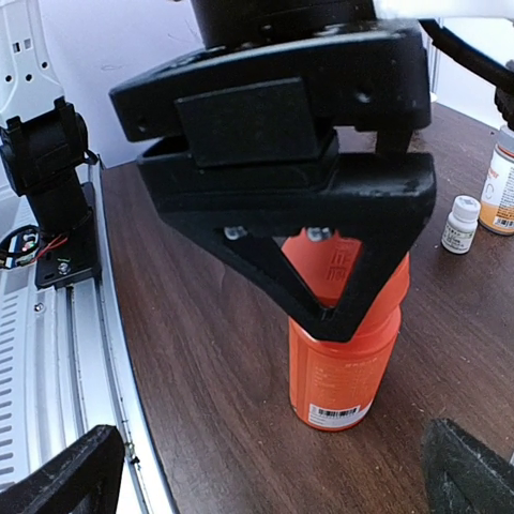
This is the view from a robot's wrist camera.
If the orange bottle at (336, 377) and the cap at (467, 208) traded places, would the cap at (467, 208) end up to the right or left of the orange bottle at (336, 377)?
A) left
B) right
A)
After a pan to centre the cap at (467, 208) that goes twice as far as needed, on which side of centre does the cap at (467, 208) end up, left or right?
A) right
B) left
B)
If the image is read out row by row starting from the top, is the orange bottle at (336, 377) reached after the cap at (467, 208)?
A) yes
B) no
A)
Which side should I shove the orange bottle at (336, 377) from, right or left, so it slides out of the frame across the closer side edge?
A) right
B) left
B)
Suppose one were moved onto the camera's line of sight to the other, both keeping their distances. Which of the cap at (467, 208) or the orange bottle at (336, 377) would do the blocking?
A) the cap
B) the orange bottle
B)
